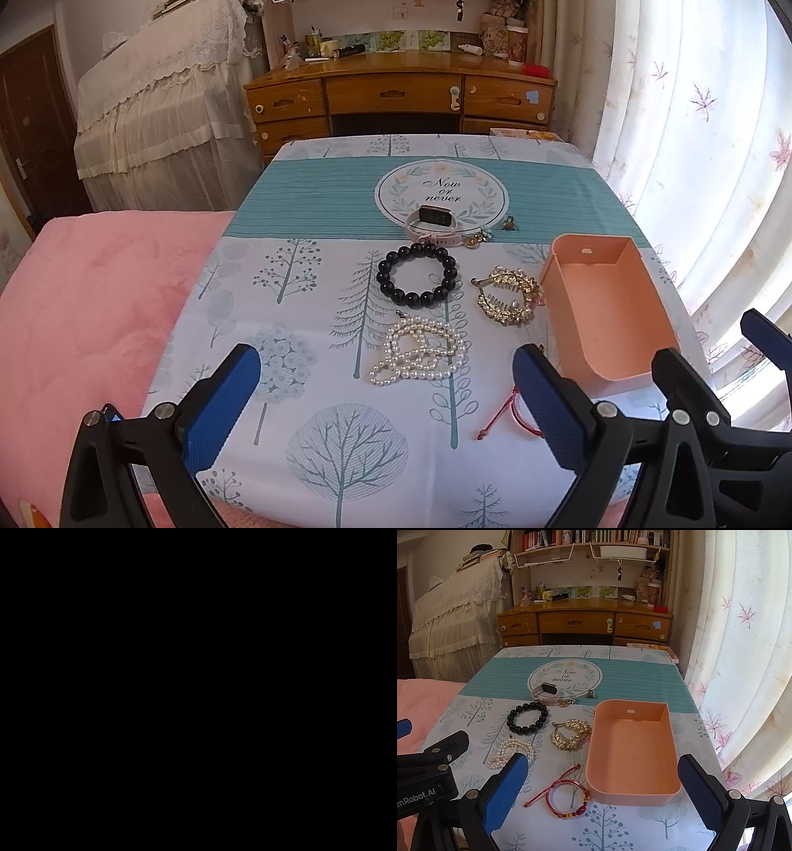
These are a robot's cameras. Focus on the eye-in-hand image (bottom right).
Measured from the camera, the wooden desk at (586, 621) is 1061 millimeters away.
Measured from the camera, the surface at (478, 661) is 1205 millimeters away.
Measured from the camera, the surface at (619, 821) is 195 millimeters away.
